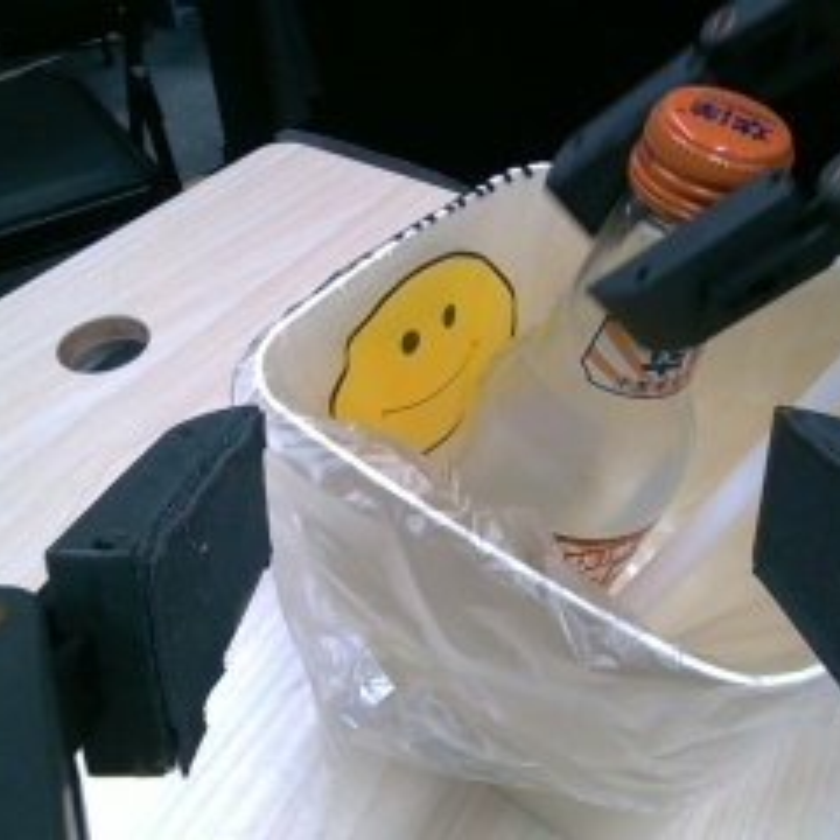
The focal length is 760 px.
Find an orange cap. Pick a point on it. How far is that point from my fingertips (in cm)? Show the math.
Where the fingertips would meet: pixel (516, 470), depth ≈ 11.4 cm
Orange cap: pixel (715, 138), depth ≈ 13.6 cm
Ahead = object depth - fingertip depth = 13.6 - 11.4 = 2.2 cm
Right of the fingertips ≈ 3.8 cm
Down from the fingertips ≈ -5.8 cm
Total distance = √(ahead² + right² + down²) = √(2.2² + 3.8² + (-5.8)²) = 7.3 cm
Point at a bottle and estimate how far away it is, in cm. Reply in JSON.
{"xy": [579, 446], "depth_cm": 19.0}
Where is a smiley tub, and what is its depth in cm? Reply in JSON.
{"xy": [491, 673], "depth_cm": 17.5}
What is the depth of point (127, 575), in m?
0.066
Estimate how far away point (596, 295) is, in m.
0.141
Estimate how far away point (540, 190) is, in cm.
26.6
